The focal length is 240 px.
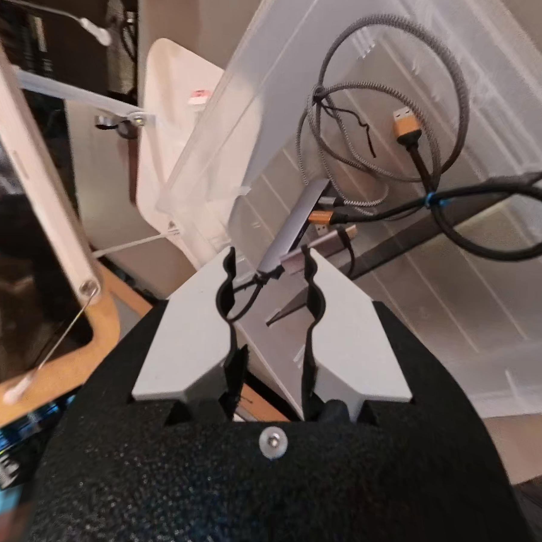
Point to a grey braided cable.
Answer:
(385, 89)

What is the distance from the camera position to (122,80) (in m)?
0.323

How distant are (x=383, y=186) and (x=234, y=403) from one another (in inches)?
11.11

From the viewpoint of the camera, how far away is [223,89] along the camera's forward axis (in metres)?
0.147

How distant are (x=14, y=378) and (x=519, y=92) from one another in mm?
329

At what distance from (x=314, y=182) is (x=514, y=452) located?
0.321 metres

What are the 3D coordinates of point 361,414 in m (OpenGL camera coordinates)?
(0.024, -0.038, -0.064)

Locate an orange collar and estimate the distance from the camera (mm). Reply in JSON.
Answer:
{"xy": [321, 217], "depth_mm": 200}

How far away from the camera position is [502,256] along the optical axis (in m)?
0.112

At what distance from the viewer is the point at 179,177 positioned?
191 mm

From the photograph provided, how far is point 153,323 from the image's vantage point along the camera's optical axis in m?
0.083

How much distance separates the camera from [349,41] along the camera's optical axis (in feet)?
0.615

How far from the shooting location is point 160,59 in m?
0.272

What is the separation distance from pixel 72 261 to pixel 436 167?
0.259 m

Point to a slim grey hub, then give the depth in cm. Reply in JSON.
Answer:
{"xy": [297, 223], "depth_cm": 20.5}

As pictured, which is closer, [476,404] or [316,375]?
[316,375]

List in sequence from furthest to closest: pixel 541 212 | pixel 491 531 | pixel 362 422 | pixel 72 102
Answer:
pixel 72 102
pixel 541 212
pixel 362 422
pixel 491 531

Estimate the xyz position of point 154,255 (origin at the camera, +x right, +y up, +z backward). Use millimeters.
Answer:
(-199, 26, -416)

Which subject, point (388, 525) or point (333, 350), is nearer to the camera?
point (388, 525)

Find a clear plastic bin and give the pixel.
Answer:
(450, 298)

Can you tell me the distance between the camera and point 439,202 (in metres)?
0.136
